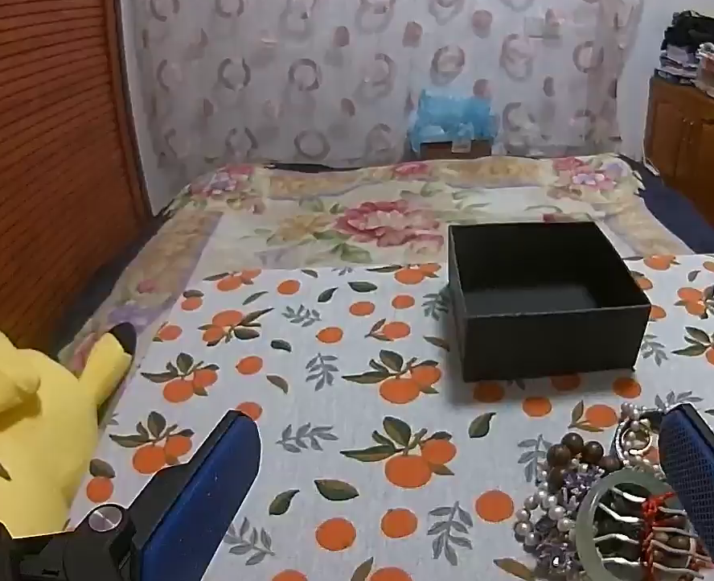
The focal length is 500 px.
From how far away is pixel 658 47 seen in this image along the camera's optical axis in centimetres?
181.1

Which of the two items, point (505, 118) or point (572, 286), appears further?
point (505, 118)

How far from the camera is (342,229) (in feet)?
3.973

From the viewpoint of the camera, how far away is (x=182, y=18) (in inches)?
73.29

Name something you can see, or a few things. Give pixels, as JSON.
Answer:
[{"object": "pale green bangle", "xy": [593, 558]}, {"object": "black open box", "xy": [543, 300]}]

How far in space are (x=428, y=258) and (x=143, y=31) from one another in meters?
1.803

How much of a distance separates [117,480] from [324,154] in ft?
6.709

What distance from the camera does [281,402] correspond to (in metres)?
0.334

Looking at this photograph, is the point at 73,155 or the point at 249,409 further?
the point at 73,155

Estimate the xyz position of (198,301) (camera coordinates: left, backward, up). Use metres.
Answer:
(0.151, -0.451, -0.011)

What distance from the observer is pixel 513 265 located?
0.405 m

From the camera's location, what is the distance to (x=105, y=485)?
28.0 cm

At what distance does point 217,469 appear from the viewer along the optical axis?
95 mm

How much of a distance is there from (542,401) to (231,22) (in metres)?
2.111

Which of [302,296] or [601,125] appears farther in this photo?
[601,125]

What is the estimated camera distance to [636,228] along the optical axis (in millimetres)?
1085

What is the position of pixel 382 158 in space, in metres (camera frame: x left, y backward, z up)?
(-0.105, -2.204, 0.597)

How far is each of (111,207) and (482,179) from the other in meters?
1.040
